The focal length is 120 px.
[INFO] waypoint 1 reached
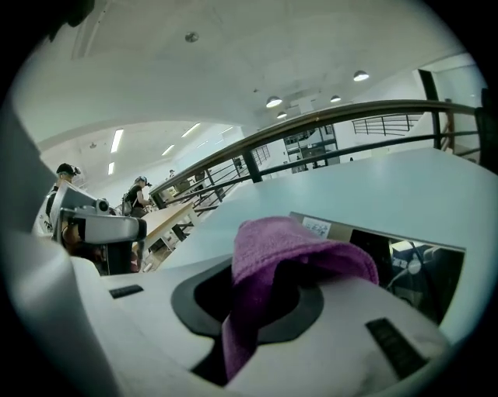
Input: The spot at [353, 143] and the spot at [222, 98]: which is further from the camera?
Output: The spot at [353, 143].
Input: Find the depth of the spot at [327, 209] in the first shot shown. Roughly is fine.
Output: ~25 cm.
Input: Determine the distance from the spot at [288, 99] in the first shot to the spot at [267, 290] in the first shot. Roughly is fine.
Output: ~680 cm.
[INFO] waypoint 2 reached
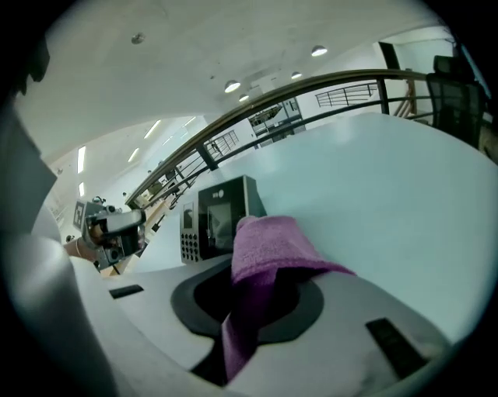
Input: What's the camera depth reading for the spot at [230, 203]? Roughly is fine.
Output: ~15 cm.
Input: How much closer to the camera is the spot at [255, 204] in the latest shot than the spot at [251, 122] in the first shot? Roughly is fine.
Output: 490 cm.
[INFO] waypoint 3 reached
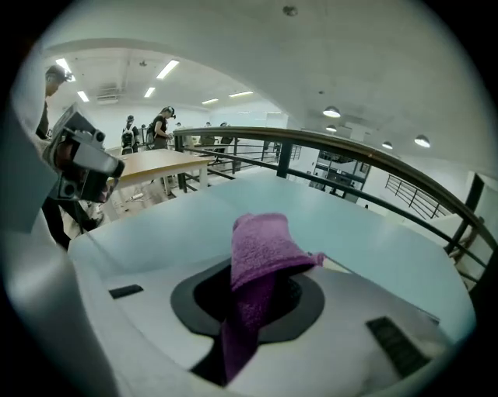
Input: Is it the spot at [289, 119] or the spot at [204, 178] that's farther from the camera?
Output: The spot at [289, 119].
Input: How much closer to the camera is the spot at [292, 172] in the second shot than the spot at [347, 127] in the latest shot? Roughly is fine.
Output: 384 cm.
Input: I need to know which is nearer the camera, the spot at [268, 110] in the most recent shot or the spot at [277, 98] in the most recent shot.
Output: The spot at [277, 98] in the most recent shot.
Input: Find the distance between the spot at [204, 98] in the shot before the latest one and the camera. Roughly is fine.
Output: ~373 cm.
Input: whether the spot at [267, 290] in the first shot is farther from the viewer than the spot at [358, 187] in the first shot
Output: Nope.
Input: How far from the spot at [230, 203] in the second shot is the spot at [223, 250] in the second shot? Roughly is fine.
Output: ~6 cm.
